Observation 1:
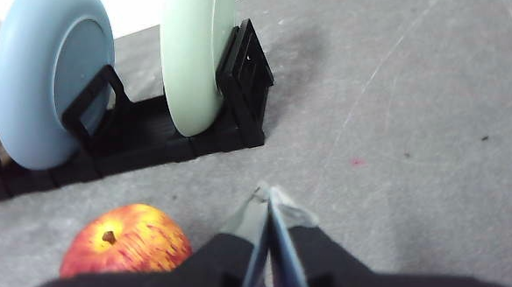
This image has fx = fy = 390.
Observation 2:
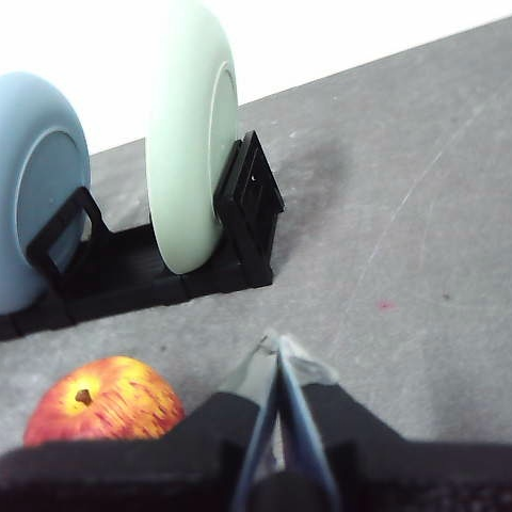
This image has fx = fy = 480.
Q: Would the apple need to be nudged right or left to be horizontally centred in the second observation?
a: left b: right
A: b
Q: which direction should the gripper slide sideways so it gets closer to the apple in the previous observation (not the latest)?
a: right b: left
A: b
